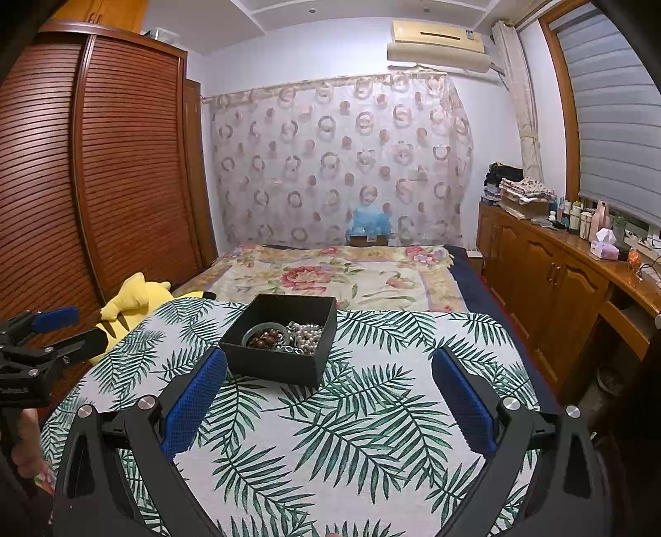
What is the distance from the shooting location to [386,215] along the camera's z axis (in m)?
2.10

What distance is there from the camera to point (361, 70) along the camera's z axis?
5.274 feet

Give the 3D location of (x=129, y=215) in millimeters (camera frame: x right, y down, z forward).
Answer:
(-894, -284, 859)

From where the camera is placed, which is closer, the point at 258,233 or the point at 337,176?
the point at 337,176

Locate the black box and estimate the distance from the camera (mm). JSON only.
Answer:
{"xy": [277, 364], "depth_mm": 284}

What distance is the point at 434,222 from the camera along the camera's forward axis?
2009 mm

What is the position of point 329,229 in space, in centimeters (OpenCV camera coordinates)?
(0.5, -43.6, 222.8)

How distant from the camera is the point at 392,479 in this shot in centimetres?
17.5

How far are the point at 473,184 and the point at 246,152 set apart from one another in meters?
2.03

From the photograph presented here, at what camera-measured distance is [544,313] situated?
3.327ft

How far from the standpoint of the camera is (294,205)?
2.17m

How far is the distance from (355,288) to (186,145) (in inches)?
49.44

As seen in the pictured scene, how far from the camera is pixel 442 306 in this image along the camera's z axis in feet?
3.02

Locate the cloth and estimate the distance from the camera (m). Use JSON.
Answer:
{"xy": [330, 445], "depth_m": 0.218}

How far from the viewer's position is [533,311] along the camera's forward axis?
112.0 centimetres

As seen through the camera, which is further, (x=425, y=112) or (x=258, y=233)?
(x=258, y=233)

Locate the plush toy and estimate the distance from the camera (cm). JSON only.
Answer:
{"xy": [132, 299], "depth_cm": 62.8}

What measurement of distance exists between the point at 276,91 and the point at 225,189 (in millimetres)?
1042

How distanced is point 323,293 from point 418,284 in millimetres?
431

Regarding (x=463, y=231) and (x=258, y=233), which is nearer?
(x=463, y=231)
